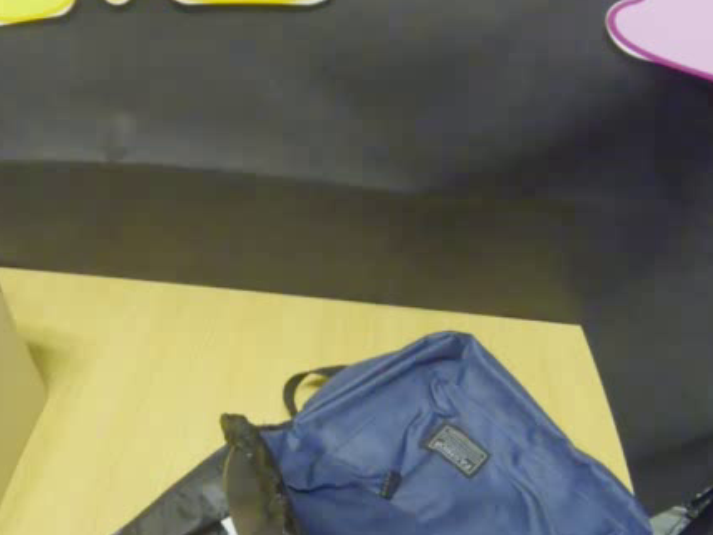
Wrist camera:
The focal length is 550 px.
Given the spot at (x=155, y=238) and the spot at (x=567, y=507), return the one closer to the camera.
spot at (x=567, y=507)
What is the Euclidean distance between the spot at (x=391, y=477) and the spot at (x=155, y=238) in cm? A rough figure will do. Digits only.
38
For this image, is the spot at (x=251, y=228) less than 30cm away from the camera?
No
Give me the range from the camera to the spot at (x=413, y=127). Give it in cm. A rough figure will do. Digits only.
45
